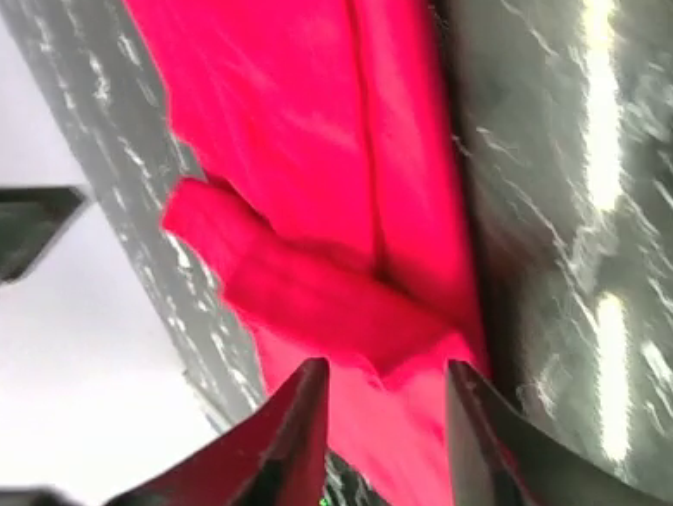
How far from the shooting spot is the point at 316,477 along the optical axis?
0.115 m

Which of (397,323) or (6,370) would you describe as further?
(6,370)

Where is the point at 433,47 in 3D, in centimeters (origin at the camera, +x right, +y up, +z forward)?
(2.5, 5.3, 17.4)

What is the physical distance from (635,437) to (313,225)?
132 millimetres

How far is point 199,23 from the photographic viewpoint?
0.811 ft

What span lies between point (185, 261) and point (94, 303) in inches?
13.19

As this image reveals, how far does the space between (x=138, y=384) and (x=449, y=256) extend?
2.598 ft

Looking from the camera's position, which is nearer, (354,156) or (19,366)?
(354,156)

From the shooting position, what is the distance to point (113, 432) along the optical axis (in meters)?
0.922

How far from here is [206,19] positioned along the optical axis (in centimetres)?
24.3

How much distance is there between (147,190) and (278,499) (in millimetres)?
477

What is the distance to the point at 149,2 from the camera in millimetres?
289

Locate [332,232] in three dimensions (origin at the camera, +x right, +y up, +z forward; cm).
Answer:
(-0.1, 0.7, 24.5)

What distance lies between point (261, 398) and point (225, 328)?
3.02 inches

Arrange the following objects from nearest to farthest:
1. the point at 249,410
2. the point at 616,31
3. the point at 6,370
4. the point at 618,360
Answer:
the point at 616,31
the point at 618,360
the point at 249,410
the point at 6,370

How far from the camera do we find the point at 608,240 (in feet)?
0.519

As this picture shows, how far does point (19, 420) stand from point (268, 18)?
77.5 cm

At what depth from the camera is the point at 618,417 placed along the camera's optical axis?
189 millimetres

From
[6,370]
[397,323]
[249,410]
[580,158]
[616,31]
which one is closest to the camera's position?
[616,31]

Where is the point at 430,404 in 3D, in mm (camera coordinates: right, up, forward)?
(35, -56, 248)

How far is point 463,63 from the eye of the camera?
0.556 feet

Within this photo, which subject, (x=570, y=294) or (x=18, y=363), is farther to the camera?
(x=18, y=363)

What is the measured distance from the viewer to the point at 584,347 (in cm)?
18.7
